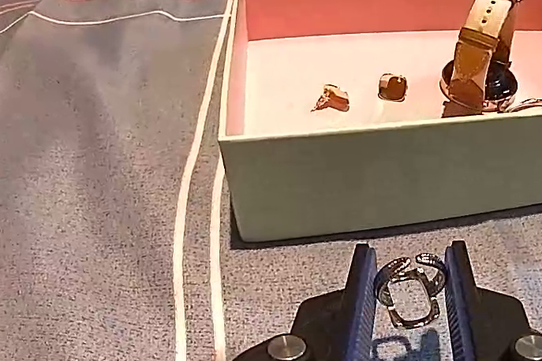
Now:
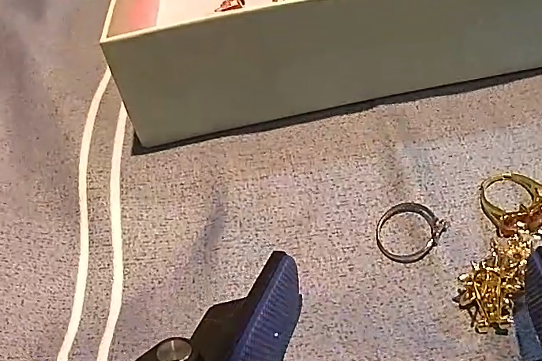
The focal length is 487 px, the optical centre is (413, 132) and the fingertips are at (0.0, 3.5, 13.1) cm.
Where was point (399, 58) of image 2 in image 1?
[515, 179]
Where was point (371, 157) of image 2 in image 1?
[484, 276]
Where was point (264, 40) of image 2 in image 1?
[394, 158]
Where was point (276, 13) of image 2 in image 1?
[405, 132]
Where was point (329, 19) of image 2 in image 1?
[457, 142]
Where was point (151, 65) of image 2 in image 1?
[268, 169]
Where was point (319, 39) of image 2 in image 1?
[446, 160]
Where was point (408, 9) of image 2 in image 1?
[532, 136]
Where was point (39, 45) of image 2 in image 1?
[112, 96]
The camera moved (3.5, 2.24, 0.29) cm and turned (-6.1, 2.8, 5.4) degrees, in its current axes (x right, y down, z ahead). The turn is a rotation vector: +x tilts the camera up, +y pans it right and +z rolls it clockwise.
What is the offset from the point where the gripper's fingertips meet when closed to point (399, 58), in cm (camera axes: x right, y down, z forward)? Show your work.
Match in image 1: (515, 179)
Lens distortion: small
Corrected for the turn = (515, 179) rotated by (6.1, -2.8, -5.4) degrees = (492, 118)
Parallax in x = 492 − 399 = 93 px
Pixels from centre = 492 − 413 = 79 px
Depth = (focal length × move right − pixels from centre × move ahead) ÷ parallax = (487 × 3.5 − 79 × 0.29) ÷ 93 = (1704.5 − 22.91) ÷ 93 = 1681.59 ÷ 93 = 18.1 cm
Right of the camera = (x − centre x) × depth ÷ focal length = (399 − 413) × 18.1 ÷ 487 = -0.5 cm
Down from the camera = (y − centre y) × depth ÷ focal length = (58 − 132) × 18.1 ÷ 487 = -2.8 cm
Offset = (right, down, depth) − fingertips = (-0.5, -2.8, 18.1) − (0.0, 3.5, 13.1) = (-0.5, -6.3, 5.0) cm
Is that point where the fingertips would close? no
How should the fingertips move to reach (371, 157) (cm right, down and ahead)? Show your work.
Match in image 1: (484, 276)
Lens distortion: small
Corrected for the turn = (484, 276) rotated by (6.1, -2.8, -5.4) degrees = (469, 215)
Parallax in x = 469 − 371 = 98 px
Pixels from centre = 469 − 413 = 56 px
Depth = (focal length × move right − pixels from centre × move ahead) ÷ parallax = (487 × 3.5 − 56 × 0.29) ÷ 98 = (1704.5 − 16.24) ÷ 98 = 1688.26 ÷ 98 = 17.2 cm
Right of the camera = (x − centre x) × depth ÷ focal length = (371 − 413) × 17.2 ÷ 487 = -1.5 cm
Down from the camera = (y − centre y) × depth ÷ focal length = (157 − 132) × 17.2 ÷ 487 = 0.9 cm
Offset = (right, down, depth) − fingertips = (-1.5, 0.9, 17.2) − (0.0, 3.5, 13.1) = (-1.5, -2.6, 4.1) cm
Is that point where the fingertips would close? no
